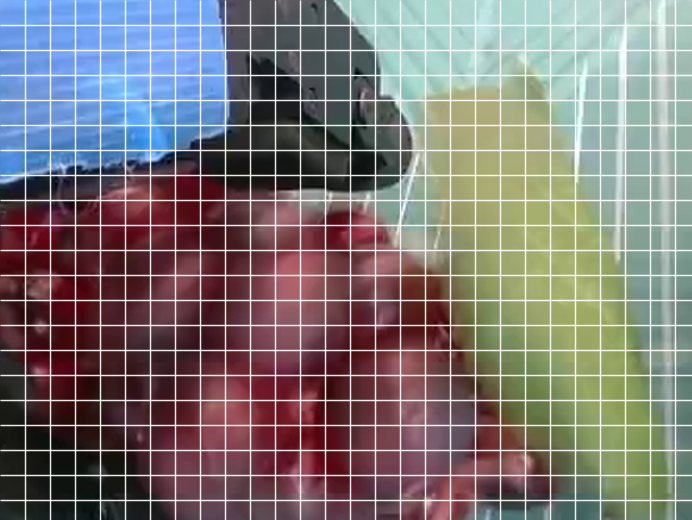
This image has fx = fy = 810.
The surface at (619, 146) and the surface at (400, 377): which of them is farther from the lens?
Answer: That's the surface at (619, 146).
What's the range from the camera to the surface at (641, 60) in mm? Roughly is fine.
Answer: The surface at (641, 60) sits about 246 mm away.
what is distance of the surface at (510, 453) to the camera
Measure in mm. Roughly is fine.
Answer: The depth is 119 mm.
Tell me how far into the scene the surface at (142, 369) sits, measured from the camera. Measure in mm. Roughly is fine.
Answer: It's 119 mm away.
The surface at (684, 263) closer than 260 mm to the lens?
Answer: Yep
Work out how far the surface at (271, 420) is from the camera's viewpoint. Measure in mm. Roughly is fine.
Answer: About 114 mm.
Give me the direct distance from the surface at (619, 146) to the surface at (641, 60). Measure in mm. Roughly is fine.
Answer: approx 41 mm
